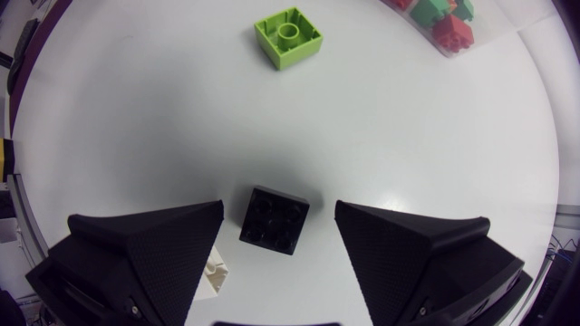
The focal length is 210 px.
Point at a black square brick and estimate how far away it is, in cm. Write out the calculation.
Pixel: (273, 224)
Edges: (246, 212), (301, 229)
Apparent size = sqrt((301 - 246)**2 + (229 - 212)**2) = 58 px
True size ~ 3.1 cm
Depth = focal length * true size / apparent size = 210 * 3.1 / 58 = 11.2 cm
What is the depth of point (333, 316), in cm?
11.9
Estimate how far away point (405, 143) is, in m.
0.128
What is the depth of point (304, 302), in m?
0.120
